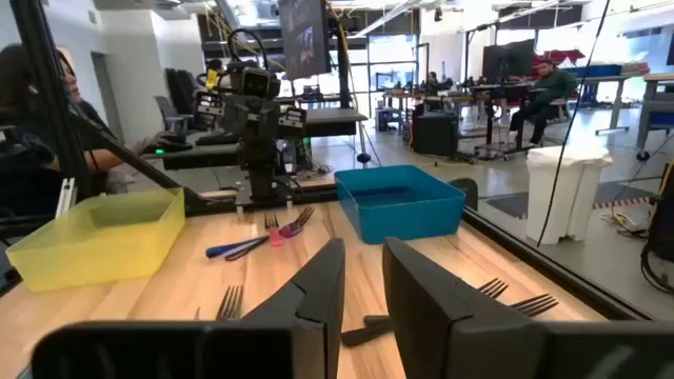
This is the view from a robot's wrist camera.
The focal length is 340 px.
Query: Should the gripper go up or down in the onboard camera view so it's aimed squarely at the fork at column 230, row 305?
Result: down
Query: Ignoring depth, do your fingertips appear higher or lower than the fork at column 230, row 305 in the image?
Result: Higher.
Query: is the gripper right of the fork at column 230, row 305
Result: Yes.
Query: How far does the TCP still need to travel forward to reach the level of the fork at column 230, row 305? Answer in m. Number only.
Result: 0.243
